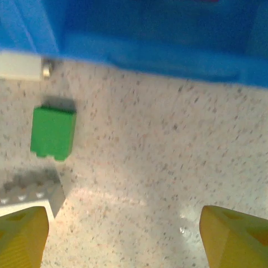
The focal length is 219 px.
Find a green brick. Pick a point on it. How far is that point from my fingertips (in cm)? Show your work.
Where the fingertips would meet: at (123, 217), depth ~ 9.3 cm
Green brick: at (53, 132), depth ~ 17.7 cm
Ahead = object depth - fingertip depth = 17.7 - 9.3 = 8.4 cm
Right of the fingertips ~ -5.6 cm
Down from the fingertips ~ -3.7 cm
Distance = sqrt(ahead**2 + right**2 + down**2) = sqrt(8.4**2 + (-5.6)**2 + (-3.7)**2) = 10.8 cm
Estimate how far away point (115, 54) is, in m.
0.123
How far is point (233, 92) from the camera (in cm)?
17.8
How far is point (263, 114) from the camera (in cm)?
18.1
